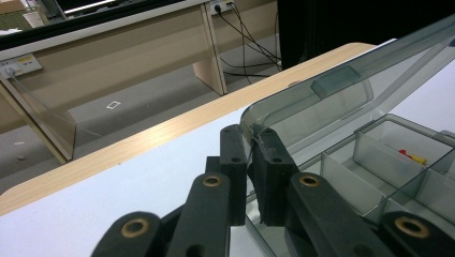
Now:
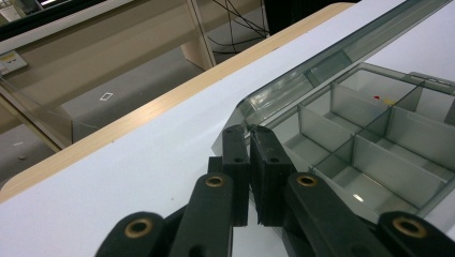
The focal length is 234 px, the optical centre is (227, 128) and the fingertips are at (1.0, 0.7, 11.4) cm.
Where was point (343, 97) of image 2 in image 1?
[368, 148]
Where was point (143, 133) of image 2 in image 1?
[152, 158]
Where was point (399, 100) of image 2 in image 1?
[435, 162]
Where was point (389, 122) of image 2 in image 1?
[421, 184]
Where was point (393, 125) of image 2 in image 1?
[425, 188]
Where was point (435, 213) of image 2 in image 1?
out of view
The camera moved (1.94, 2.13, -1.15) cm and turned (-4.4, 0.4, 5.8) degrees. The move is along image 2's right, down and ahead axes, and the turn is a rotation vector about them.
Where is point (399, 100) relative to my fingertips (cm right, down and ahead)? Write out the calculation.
Match in image 1: (435, 162)
Lens distortion: small
Corrected for the turn = (435, 162) rotated by (4.4, -0.4, -5.8) degrees = (433, 123)
Parallax in x = 433 - 399 = 34 px
Pixels from centre = 433 - 227 = 206 px
Depth = (focal length * move right - pixels from centre * move ahead) / parallax = (234 * 1.94 - 206 * (-1.15)) / 34 = (453.96 - (-236.9)) / 34 = 690.86 / 34 = 20.3 cm
Right of the camera: about 15.1 cm
Down from the camera: about -2.5 cm
Offset = (right, down, depth) - fingertips = (15.1, -2.5, 20.3) - (1.0, 0.7, 11.4) = (14.1, -3.2, 8.9) cm
If I closed now, would that point be between the fingertips? no
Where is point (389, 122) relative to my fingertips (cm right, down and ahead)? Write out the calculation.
Match in image 1: (421, 184)
Lens distortion: small
Corrected for the turn = (421, 184) rotated by (4.4, -0.4, -5.8) degrees = (420, 146)
Parallax in x = 420 - 389 = 31 px
Pixels from centre = 420 - 227 = 193 px
Depth = (focal length * move right - pixels from centre * move ahead) / parallax = (234 * 1.94 - 193 * (-1.15)) / 31 = (453.96 - (-221.95)) / 31 = 675.91 / 31 = 21.8 cm
Right of the camera = (x - centre x) * depth / focal length = (389 - 227) * 21.8 / 234 = 15.1 cm
Down from the camera = (y - centre y) * depth / focal length = (122 - 128) * 21.8 / 234 = -0.6 cm
Offset = (right, down, depth) - fingertips = (15.1, -0.6, 21.8) - (1.0, 0.7, 11.4) = (14.1, -1.3, 10.4) cm
If I closed now, would that point be between the fingertips? no
